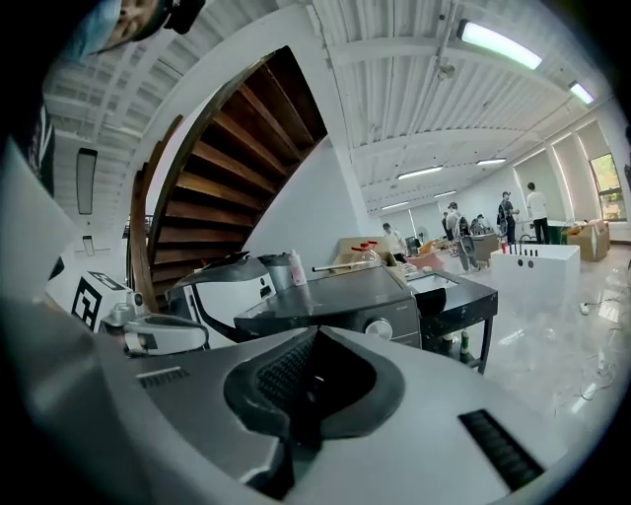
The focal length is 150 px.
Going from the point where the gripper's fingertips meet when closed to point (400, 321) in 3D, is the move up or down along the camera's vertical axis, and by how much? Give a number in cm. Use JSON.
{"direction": "down", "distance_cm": 10.7}

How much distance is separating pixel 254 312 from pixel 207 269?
1.638 feet

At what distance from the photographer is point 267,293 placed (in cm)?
94.9

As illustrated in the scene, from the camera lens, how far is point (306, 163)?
1813mm

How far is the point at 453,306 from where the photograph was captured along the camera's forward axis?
61.5 centimetres

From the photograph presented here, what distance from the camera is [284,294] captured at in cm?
73.1

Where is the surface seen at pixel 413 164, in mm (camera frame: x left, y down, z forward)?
(-2356, -2220, 2979)

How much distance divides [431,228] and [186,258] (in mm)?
7428

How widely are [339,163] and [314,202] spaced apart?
2.064 ft

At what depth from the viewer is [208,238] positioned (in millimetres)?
1531

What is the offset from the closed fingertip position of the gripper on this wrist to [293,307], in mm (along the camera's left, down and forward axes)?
(75, 124, 377)

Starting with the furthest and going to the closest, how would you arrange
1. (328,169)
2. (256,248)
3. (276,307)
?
(256,248) > (328,169) > (276,307)

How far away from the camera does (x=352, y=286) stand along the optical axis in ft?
1.857

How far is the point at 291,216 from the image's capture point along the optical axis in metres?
1.918

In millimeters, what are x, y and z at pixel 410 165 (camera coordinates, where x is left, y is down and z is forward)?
(-2300, -2212, 3032)

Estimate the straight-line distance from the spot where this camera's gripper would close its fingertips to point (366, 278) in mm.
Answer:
569

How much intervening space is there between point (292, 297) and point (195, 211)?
138.0 centimetres

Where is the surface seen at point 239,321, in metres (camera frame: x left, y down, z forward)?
(0.282, 0.239, 0.475)

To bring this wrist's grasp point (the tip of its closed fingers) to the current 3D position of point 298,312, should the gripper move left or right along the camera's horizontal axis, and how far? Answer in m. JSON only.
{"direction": "left", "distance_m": 0.051}

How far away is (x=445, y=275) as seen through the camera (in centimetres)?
110.6

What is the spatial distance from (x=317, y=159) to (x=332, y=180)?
364 millimetres

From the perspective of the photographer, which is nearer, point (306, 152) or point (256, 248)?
point (306, 152)

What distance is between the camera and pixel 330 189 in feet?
5.929

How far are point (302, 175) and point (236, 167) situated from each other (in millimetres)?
870

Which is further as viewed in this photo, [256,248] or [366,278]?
[256,248]

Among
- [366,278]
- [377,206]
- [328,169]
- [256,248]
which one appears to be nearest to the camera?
[366,278]
